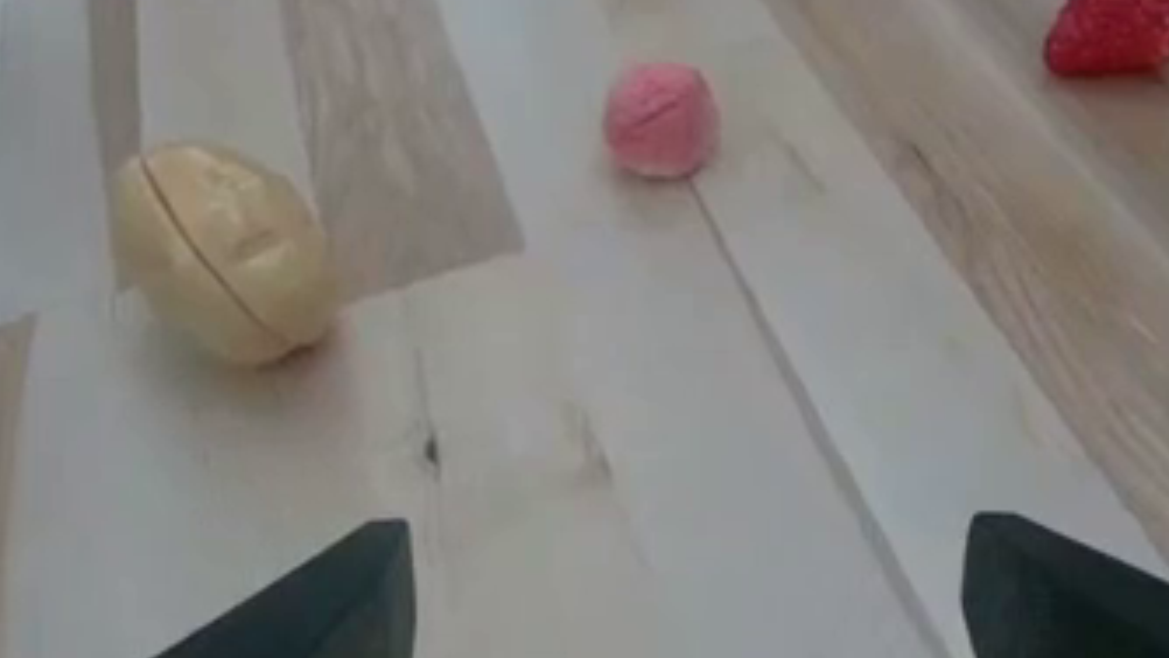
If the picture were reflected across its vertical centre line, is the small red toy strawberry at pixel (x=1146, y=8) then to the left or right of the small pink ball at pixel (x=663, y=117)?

left

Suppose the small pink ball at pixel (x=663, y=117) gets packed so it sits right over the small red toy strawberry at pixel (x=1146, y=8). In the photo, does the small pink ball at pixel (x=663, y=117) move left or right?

right

